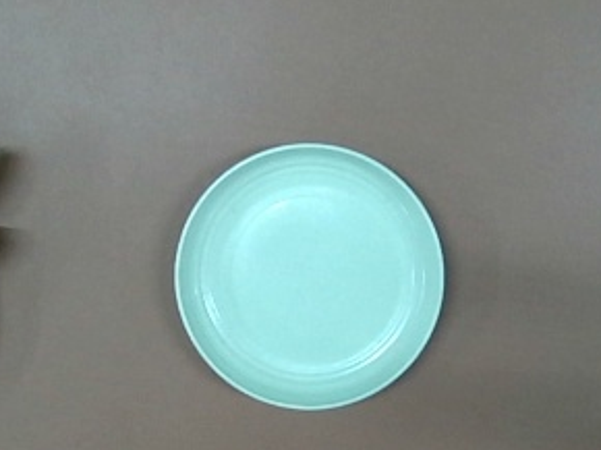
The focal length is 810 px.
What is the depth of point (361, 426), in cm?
63.7
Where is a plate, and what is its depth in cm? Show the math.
Pixel: (307, 276)
Opposite edges: (175, 276), (444, 276)
Span in pixels = 444 − 175 = 269 px
Physical span ≈ 20.0 cm
Distance from the camera = focal length × physical span ÷ span in pixels = 810 × 20.0 ÷ 269 = 60.2 cm
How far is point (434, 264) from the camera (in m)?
0.596
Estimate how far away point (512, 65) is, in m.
0.589
